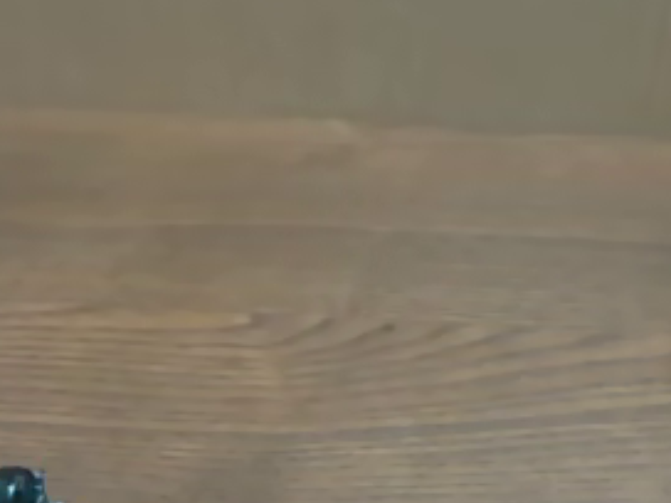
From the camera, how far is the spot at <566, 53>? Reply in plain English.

It's 22.3 inches away.

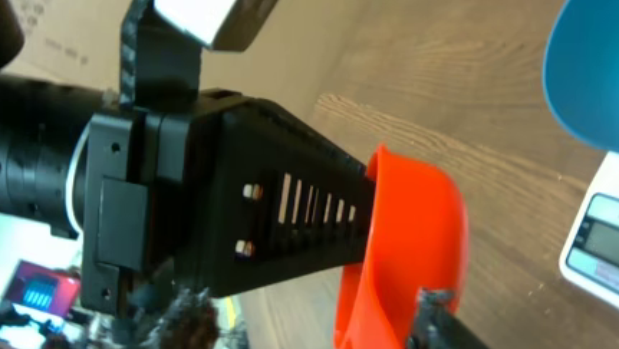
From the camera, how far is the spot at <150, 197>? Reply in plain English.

It's 5.3 inches away.

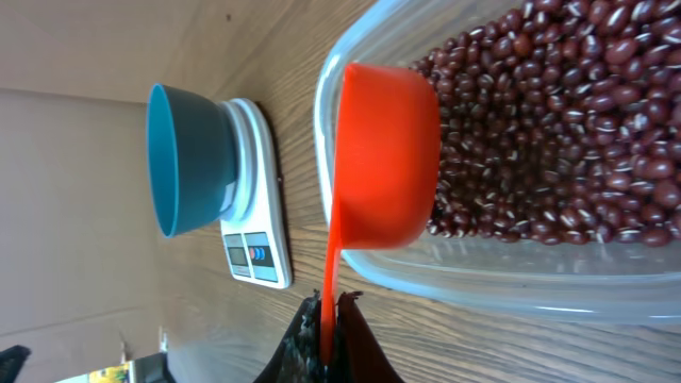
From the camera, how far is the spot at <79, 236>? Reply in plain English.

It's 37.8 inches away.

